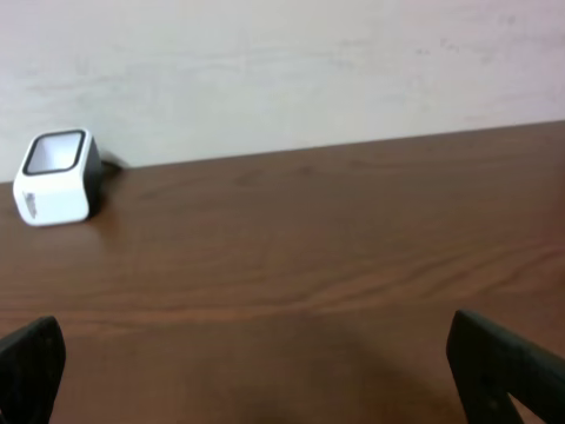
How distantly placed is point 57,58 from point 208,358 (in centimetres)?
46.6

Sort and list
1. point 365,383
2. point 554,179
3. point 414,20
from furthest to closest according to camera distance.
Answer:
point 414,20 > point 554,179 > point 365,383

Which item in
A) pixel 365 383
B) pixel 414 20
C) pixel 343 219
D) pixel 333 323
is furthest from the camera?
pixel 414 20

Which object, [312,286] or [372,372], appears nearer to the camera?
[372,372]

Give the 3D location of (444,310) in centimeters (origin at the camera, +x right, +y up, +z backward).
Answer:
(12.9, -7.9, -32.0)

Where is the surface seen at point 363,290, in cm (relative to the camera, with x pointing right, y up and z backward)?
(7.0, -6.9, -34.3)

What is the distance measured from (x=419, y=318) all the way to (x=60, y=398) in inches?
10.91

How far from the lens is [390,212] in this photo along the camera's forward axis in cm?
44.7

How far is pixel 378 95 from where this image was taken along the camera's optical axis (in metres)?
0.582

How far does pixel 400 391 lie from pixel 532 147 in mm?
462

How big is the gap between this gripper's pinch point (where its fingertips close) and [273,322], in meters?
0.228

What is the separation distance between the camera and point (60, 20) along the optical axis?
0.478 m

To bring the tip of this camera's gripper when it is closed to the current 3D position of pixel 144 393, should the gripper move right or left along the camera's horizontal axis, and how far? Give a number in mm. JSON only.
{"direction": "left", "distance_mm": 89}

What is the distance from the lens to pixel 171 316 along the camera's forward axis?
0.325 m

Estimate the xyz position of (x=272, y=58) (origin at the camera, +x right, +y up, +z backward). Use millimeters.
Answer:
(-15, 216, -535)

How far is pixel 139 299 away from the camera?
34.3cm

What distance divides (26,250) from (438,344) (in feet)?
1.433

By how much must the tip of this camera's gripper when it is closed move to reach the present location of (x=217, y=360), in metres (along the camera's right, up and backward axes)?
(-0.041, -0.078, -0.190)

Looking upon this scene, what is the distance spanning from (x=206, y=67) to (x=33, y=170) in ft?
0.875

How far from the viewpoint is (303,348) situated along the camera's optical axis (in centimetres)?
29.3

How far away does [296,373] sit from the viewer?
0.273 meters

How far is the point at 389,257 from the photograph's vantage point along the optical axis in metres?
0.380

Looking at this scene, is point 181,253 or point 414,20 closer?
point 181,253

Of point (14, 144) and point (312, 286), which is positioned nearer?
point (312, 286)

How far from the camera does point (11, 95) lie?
1.696 feet

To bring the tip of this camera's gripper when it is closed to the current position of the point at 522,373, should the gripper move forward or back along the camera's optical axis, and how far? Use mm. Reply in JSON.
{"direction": "back", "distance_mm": 18}

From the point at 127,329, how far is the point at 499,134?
59.1 centimetres
